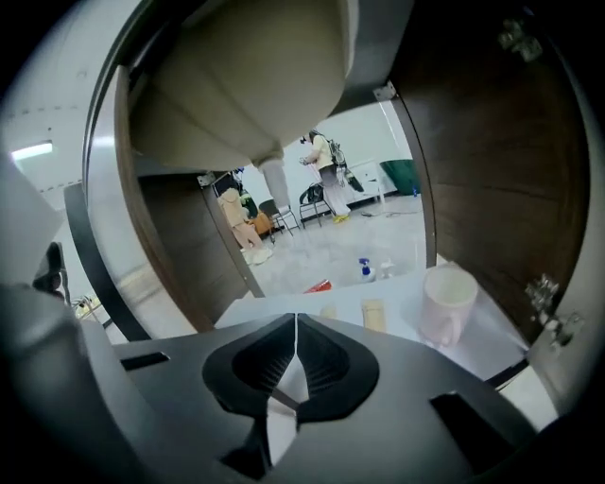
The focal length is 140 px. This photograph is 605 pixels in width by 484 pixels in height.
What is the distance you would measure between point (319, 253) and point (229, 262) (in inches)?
34.97

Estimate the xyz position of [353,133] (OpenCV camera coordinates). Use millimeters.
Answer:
(1141, -2302, 2510)

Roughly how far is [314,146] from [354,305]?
2034 millimetres

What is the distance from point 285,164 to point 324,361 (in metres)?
3.332

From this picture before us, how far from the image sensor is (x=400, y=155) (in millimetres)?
2443

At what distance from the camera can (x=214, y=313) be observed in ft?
1.435

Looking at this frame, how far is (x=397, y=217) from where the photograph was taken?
138.2cm

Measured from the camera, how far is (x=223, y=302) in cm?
48.3

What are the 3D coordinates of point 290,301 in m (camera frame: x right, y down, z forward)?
(-0.025, 0.176, 0.411)

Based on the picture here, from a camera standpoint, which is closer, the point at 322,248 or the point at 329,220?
the point at 322,248

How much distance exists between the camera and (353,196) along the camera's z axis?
2441mm

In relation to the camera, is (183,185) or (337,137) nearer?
(183,185)

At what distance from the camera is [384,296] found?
11.55 inches

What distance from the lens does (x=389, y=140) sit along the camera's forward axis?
7.836 feet

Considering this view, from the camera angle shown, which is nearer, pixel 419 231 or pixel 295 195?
pixel 419 231

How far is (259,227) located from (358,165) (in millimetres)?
2236

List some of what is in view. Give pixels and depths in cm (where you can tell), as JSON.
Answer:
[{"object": "white shelf", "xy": [492, 332]}, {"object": "pale mug", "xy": [445, 302]}, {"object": "tan stick", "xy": [375, 314], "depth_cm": 25.7}]

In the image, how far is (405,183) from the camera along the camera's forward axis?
6.820ft
